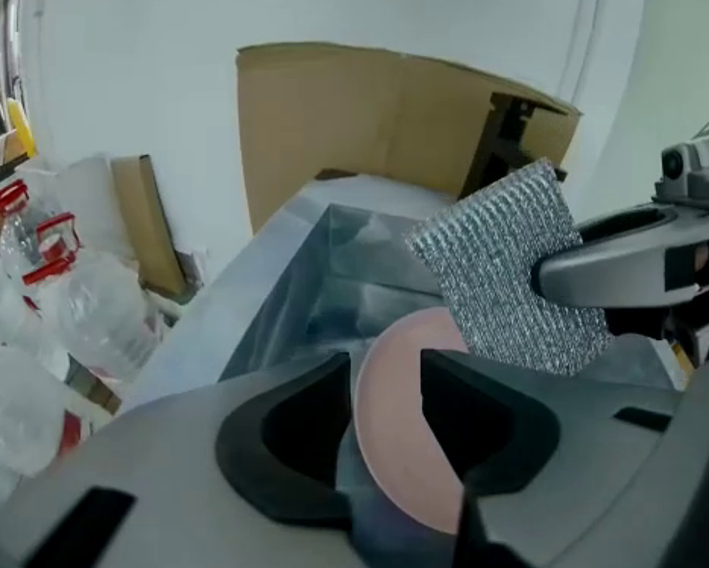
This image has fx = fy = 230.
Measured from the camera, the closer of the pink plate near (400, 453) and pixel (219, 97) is the pink plate near (400, 453).
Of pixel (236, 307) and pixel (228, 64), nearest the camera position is pixel (236, 307).
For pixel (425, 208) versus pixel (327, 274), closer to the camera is pixel (425, 208).
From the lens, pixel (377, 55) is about 9.4 inches away.
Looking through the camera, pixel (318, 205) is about 10.5 inches away.
